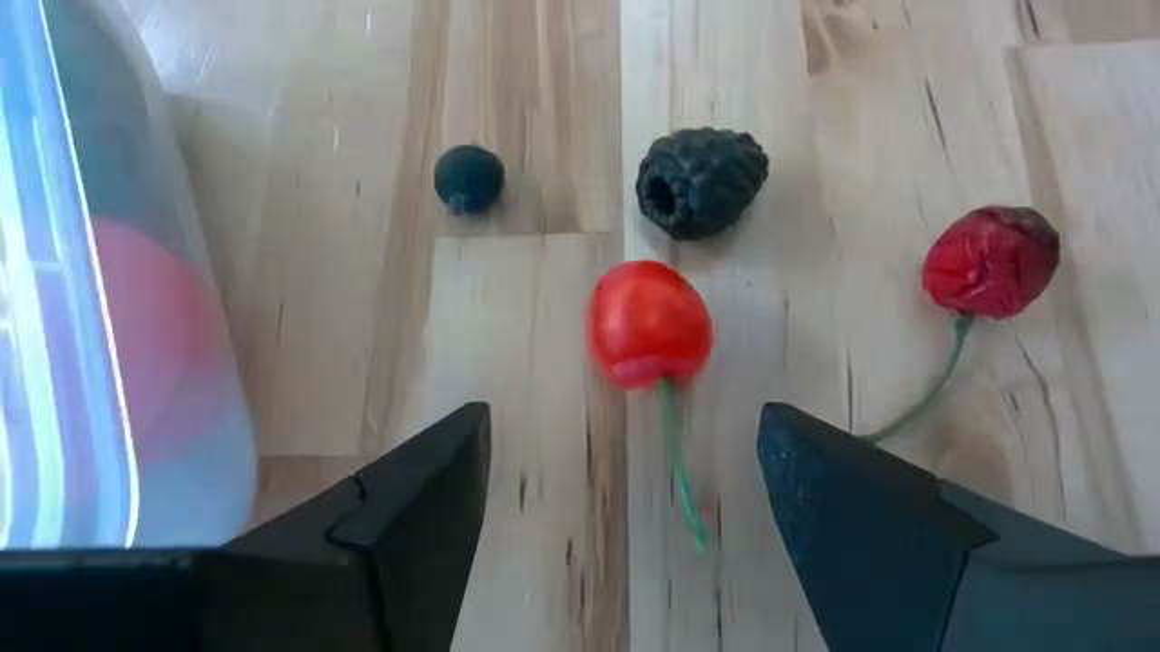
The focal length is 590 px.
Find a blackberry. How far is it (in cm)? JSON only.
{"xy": [707, 163], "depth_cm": 11.3}
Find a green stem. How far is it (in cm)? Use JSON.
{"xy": [671, 424], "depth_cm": 12.1}
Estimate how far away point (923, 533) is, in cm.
6.4
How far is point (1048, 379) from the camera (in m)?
0.117
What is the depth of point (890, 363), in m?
0.121
